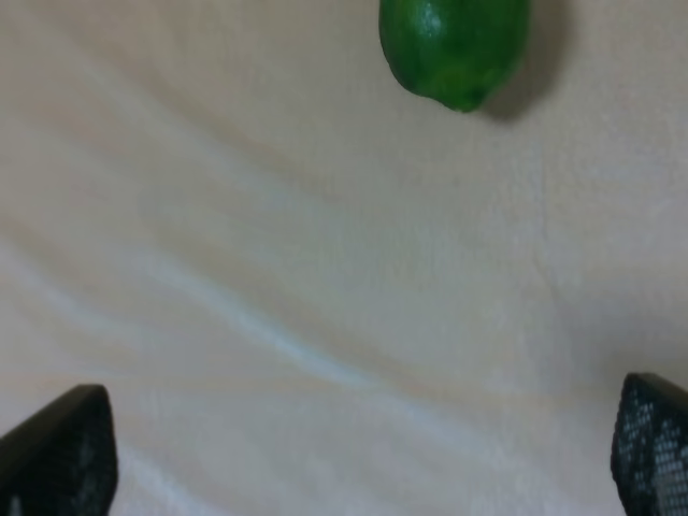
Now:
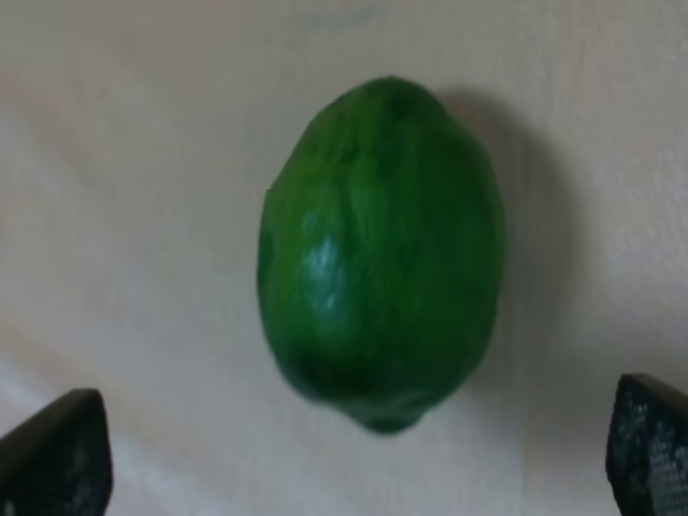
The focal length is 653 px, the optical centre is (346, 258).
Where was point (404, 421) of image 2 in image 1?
[483, 90]
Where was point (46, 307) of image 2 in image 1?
[218, 94]
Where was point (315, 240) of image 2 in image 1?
out of view
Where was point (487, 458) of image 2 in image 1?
[519, 176]
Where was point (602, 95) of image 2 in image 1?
out of view
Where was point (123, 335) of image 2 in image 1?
[271, 110]
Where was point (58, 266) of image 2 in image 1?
[227, 64]
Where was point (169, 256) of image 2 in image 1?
[303, 52]
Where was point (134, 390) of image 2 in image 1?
[279, 149]
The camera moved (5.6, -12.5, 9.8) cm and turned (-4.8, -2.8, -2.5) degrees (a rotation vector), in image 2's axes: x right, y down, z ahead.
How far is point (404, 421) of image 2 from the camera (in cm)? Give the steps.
In image 1: (483, 90)
Lens distortion: small
With the camera's turn undone = (483, 90) rotated by (4.8, 2.8, 2.5) degrees = (529, 35)
Shift in y = 35 - 421 = -386 px
Pixels from centre = 35 - 258 = -223 px
Depth = (focal length * move down - pixels from centre * move ahead) / shift = (653 * (-12.5) - (-223) * 9.8) / (-386) = (-8162.5 - (-2185.4)) / (-386) = -5977.1 / (-386) = 15.5 cm
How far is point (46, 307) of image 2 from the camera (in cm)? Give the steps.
In image 1: (218, 94)
Lens distortion: small
With the camera's turn undone = (218, 94) rotated by (4.8, 2.8, 2.5) degrees = (257, 31)
Shift in y = 31 - 307 = -276 px
Pixels from centre = 31 - 258 = -227 px
Depth = (focal length * move down - pixels from centre * move ahead) / shift = (653 * (-12.5) - (-227) * 9.8) / (-276) = (-8162.5 - (-2224.6)) / (-276) = -5937.9 / (-276) = 21.5 cm
